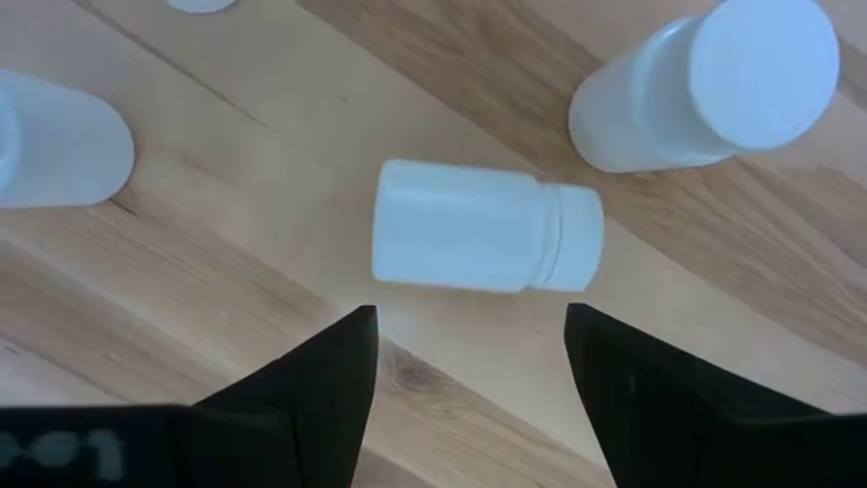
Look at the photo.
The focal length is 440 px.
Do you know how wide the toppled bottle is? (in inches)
1.5 inches.
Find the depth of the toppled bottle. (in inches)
5.2 inches.
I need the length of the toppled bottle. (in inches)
2.8 inches.
